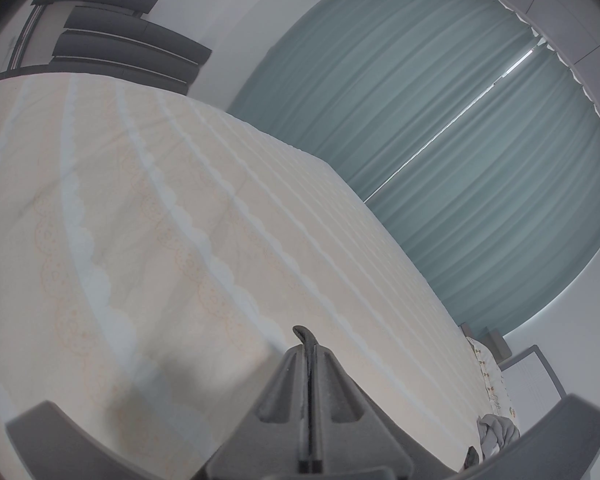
the surface at (283, 340)-the surface at (461, 144) closer to camera: the surface at (283, 340)
camera depth of the surface at (198, 139): 0.243 m
viewer distance to the surface at (285, 189): 0.336 m
the surface at (420, 171) distance from viewpoint: 1.107 m
lens-to-surface at (262, 181) distance: 0.292 m
Euclidean the surface at (335, 155)–the surface at (461, 144): 0.901 m
estimated depth of the surface at (335, 155): 1.343 m
the surface at (262, 181) to the surface at (285, 189) dist: 0.055 m
